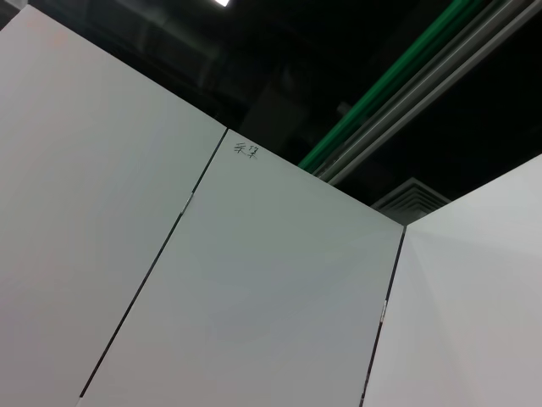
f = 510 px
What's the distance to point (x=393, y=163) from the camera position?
2.77 m.
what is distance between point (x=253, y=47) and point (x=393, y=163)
0.96 m.
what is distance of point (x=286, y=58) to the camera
2.49 m.
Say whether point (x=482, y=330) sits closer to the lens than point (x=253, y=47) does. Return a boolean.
True
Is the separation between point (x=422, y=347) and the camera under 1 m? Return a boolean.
True
